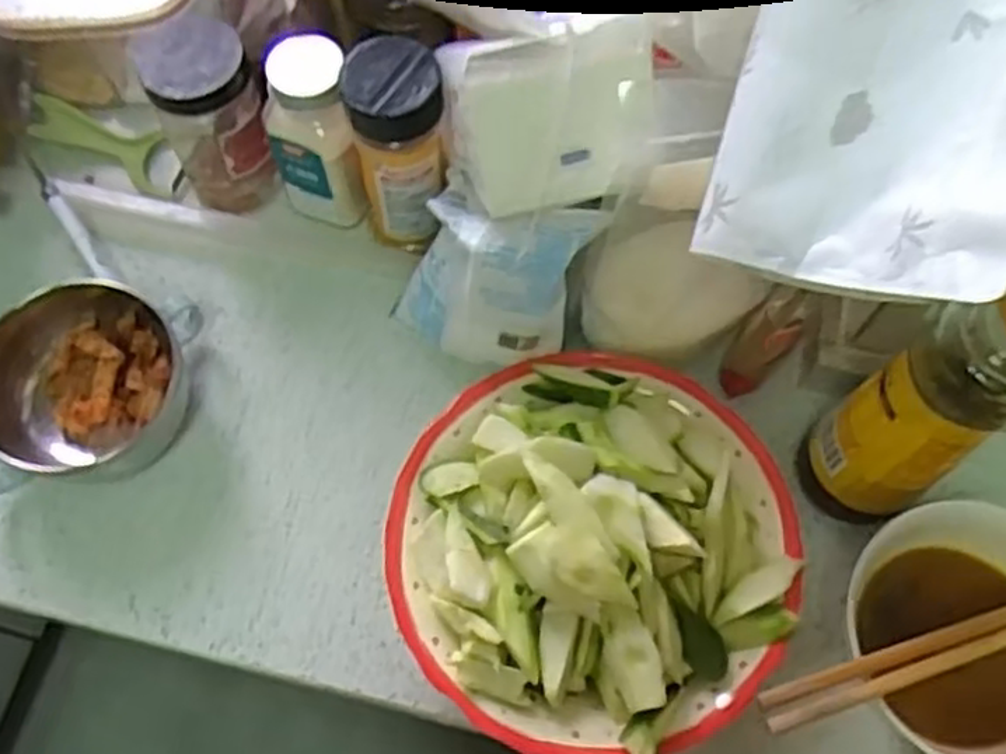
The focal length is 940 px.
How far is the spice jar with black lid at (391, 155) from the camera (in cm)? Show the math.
Endpoints: (389, 35), (397, 247)
Physical size ≈ 12.2 cm
Size in the image = √((397 - 389)² + (247 - 35)²) = 212 px
Depth = focal length · physical size / size in the image = 940 · 12.2 / 212 = 54.1 cm
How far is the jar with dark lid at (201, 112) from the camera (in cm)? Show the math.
Endpoints: (170, 19), (260, 207)
Physical size ≈ 12.4 cm
Size in the image = √((260 - 170)² + (207 - 19)²) = 208 px
Depth = focal length · physical size / size in the image = 940 · 12.4 / 208 = 56.0 cm
